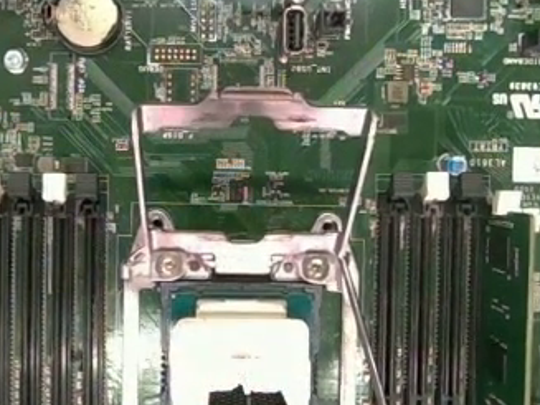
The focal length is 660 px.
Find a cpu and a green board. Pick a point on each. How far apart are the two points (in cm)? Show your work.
Cpu: at (241, 366), depth ≈ 20.8 cm
Green board: at (96, 111), depth ≈ 21.6 cm
Gap in the image plane ≈ 9.5 cm
Depth gap = 21.6 − 20.8 = 0.8 cm
Straight-line distance = √(gap in the image plane² + depth gap²) = √(9.5² + 0.8²) = 9.5 cm
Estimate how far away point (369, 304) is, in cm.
21.5
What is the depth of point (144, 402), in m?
0.214
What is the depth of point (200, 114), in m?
0.164
